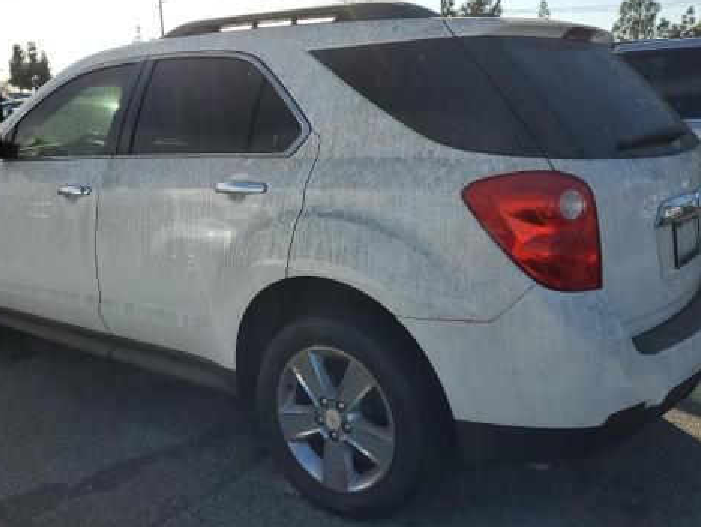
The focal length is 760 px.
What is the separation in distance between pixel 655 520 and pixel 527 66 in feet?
5.56

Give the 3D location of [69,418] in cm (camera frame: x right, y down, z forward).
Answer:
(-140, 77, 374)

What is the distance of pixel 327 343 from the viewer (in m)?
2.69

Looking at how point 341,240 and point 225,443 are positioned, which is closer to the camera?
point 341,240

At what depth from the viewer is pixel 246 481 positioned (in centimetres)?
312

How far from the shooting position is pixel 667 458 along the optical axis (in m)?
3.27

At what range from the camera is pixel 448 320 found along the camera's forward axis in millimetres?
2391

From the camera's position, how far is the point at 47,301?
12.4 feet

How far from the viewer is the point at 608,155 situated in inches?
97.9

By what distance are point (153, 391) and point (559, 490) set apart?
216cm

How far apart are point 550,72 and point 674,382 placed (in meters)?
1.11

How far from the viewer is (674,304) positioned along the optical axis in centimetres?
274

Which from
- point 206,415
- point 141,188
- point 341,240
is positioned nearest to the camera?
point 341,240

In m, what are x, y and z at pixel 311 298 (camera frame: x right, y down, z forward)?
(-0.15, 0.13, 2.82)

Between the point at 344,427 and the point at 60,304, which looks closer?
the point at 344,427

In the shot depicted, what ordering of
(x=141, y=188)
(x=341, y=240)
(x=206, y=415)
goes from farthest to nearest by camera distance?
(x=206, y=415) → (x=141, y=188) → (x=341, y=240)

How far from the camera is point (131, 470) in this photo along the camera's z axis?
3.22 meters

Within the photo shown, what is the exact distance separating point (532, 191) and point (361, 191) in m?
0.58

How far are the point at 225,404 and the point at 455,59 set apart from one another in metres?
2.21

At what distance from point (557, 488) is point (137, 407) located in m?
2.08

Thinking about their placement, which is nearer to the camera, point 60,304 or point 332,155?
point 332,155

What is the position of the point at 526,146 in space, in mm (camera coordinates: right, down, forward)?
(540, -361, 2362)

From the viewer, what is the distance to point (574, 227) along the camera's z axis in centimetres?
231
